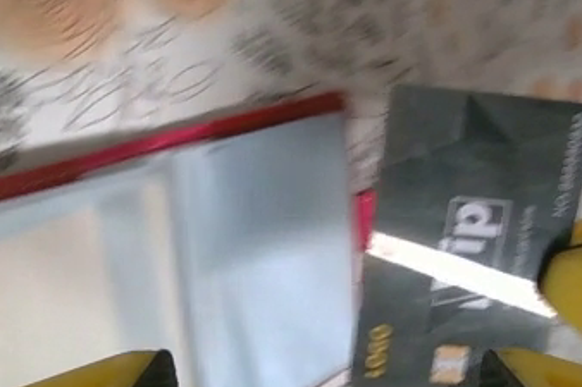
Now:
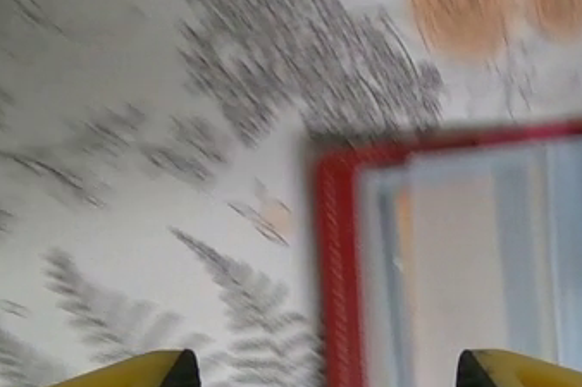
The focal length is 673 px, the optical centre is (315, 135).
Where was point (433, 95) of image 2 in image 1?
[12, 113]
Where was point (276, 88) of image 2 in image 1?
out of view
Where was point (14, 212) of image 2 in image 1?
out of view
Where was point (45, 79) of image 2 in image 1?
out of view
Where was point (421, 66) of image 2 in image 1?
out of view
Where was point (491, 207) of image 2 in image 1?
[97, 246]
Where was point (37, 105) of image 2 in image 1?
out of view
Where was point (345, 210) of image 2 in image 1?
out of view
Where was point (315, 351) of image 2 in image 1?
out of view
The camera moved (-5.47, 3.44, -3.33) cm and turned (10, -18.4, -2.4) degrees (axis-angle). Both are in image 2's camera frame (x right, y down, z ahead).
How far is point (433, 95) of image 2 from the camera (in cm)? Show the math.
In image 1: (12, 113)
Lens distortion: small
With the camera's turn undone = (12, 113) rotated by (-10, 18.4, 2.4) degrees = (244, 222)
Parallax in x = 244 - 433 = -189 px
Pixels from centre = 244 - 315 = -71 px
Depth = (focal length * move right - pixels from centre * move ahead) / parallax = (673 * (-5.47) - (-71) * (-3.33)) / (-189) = (-3681.31 - 236.43) / (-189) = -3917.74 / (-189) = 20.7 cm
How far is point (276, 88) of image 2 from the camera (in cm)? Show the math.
In image 1: out of view, so can't triangulate
Depth: about 18.3 cm
